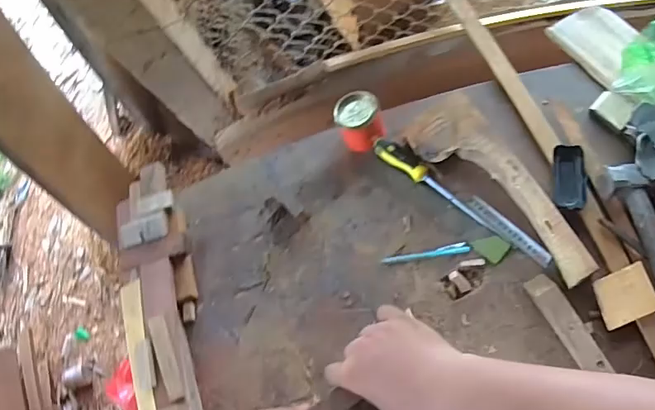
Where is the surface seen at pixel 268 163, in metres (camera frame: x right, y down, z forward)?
(-0.111, -0.079, 0.944)

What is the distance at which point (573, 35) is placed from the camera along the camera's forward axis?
2.774ft

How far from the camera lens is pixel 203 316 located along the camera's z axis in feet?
2.85

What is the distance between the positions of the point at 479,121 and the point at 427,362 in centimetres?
50.3

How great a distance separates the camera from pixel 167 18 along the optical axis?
3.028ft

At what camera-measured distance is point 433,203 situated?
0.81m

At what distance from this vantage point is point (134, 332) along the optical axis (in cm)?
83.3

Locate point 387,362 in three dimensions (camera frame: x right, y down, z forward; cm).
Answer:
(4.8, 13.0, 40.6)

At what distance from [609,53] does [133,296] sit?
96.3 cm

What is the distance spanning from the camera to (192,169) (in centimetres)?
165.6

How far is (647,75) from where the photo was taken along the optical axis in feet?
2.44

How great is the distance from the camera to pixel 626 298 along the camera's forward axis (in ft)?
2.05

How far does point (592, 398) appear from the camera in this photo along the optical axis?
0.31m

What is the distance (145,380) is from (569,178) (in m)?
0.77

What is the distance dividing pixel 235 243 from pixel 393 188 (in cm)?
29.0

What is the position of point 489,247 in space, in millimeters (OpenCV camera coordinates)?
(252, 64, 761)
